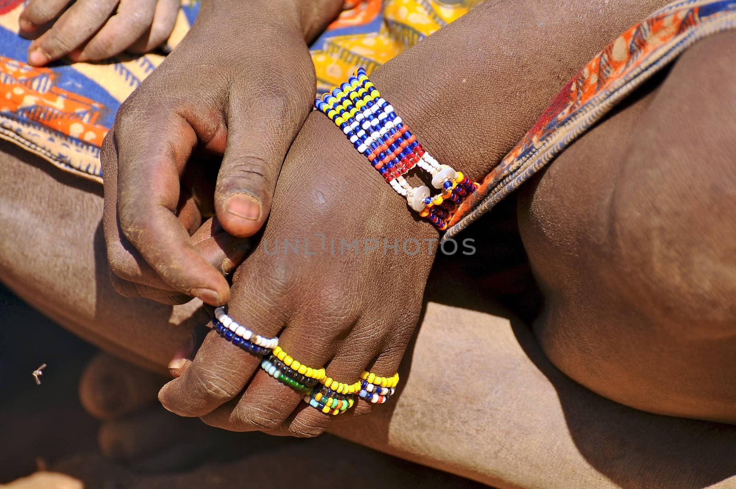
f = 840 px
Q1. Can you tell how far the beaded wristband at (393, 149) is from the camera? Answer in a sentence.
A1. The beaded wristband at (393, 149) lies at roughly 11.1 inches from the camera.

